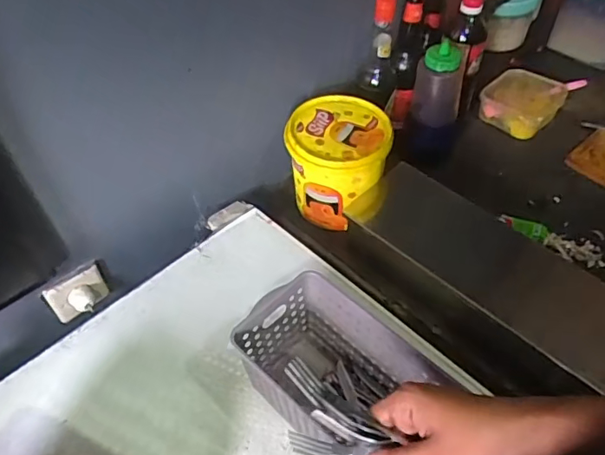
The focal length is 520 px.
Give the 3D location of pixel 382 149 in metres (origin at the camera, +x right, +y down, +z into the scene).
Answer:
(0.122, -0.118, 0.794)

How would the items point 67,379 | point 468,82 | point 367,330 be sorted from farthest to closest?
point 468,82, point 67,379, point 367,330

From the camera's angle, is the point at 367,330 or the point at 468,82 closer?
the point at 367,330

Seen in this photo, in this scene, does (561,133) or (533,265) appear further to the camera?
(561,133)

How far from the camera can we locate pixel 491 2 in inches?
36.04

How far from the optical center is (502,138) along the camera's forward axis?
3.472 feet

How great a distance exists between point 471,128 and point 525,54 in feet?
0.94

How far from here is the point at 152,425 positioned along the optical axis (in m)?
0.63

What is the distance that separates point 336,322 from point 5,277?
1.330ft

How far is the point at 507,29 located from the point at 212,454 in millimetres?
939

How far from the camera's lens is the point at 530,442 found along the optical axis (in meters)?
0.38

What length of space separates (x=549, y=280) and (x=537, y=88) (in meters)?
0.52

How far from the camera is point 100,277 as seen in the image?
79.1cm

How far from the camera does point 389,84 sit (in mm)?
938

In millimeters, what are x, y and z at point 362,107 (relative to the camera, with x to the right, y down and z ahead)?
(101, -200, 870)

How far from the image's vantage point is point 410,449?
39.7cm

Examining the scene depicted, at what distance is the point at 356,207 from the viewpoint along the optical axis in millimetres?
853

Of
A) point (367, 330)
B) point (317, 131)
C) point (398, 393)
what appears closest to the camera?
point (398, 393)

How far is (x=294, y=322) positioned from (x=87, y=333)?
0.948ft

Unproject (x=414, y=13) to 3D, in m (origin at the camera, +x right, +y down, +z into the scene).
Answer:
(0.192, -0.366, 0.893)

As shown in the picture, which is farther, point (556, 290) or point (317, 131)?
point (317, 131)

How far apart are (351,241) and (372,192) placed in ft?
0.30

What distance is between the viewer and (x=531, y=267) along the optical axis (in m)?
0.76
